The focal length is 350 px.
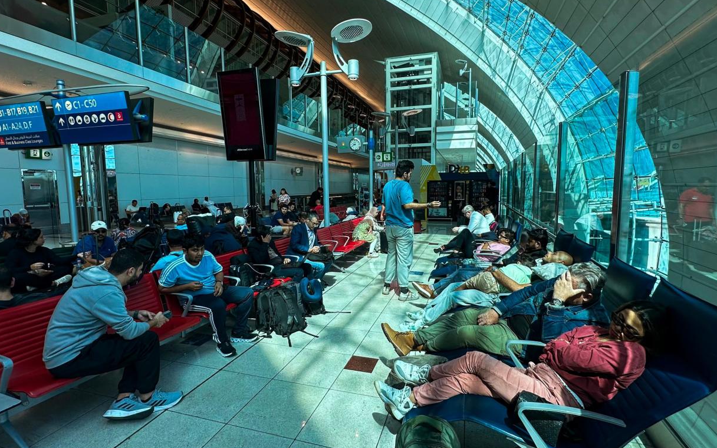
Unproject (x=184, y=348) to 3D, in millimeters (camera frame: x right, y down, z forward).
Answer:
(-1842, 1322, 3688)

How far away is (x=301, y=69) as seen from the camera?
780cm

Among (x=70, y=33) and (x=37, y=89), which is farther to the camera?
(x=37, y=89)

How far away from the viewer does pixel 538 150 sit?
700cm

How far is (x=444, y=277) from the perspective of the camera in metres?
5.39

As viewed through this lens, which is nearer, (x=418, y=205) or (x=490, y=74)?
(x=418, y=205)

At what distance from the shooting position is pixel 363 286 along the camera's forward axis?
5984 mm

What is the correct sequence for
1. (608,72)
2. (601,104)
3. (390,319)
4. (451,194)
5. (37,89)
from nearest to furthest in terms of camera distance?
(601,104) < (390,319) < (37,89) < (608,72) < (451,194)

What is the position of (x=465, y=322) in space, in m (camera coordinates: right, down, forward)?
(0.99, 0.91, 3.19)

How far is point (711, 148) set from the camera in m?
1.86

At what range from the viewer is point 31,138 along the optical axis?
636cm

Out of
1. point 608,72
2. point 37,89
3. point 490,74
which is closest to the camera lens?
point 37,89

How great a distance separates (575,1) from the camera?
10.9m

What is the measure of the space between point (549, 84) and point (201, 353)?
20452 millimetres

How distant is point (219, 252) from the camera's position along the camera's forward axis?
5206 millimetres

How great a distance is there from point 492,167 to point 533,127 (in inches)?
289

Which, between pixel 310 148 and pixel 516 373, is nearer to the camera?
pixel 516 373

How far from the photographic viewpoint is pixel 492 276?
3825 mm

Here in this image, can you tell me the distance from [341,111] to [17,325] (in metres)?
26.2

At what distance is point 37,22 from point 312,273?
26.8 ft

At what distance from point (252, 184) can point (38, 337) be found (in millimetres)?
4006

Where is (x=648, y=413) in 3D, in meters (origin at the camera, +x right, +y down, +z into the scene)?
(1.28, 0.83, 1.52)

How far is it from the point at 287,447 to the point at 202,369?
1417mm
